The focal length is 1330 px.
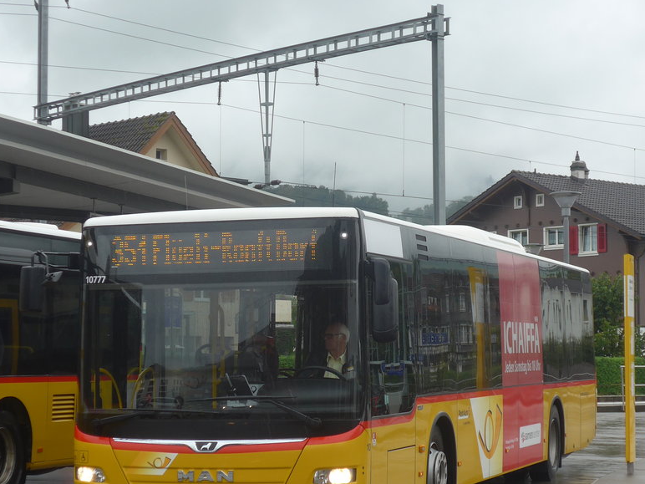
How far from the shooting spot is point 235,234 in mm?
10651

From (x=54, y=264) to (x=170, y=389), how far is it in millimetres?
5136

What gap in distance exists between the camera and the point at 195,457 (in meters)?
10.2

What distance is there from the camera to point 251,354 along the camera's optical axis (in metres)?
10.3

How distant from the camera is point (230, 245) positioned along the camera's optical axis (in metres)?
10.6

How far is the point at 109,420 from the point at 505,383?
5485mm

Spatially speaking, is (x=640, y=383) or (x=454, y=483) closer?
(x=454, y=483)

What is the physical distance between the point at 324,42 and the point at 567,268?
28.8ft

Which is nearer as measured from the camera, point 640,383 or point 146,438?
point 146,438

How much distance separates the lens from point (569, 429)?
17.8 meters

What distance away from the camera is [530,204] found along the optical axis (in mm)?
67973

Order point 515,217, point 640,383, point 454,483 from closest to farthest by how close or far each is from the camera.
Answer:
point 454,483 < point 640,383 < point 515,217

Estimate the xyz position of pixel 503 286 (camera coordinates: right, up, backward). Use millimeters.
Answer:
(2027, -497, -14921)

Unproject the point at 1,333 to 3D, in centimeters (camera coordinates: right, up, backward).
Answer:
(-339, -96, -1403)

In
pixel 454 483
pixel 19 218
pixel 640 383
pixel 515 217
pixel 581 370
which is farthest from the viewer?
pixel 515 217

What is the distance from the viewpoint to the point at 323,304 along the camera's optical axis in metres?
10.4

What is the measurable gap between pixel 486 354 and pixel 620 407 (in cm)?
2633

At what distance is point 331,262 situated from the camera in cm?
1049

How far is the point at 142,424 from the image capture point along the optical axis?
10.4 metres

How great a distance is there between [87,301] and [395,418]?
2.70 meters

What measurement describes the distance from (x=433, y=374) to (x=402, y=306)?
0.95 m

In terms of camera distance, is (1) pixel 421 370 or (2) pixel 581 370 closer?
(1) pixel 421 370

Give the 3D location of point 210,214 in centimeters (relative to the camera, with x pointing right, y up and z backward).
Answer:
(-91, 22, -1083)
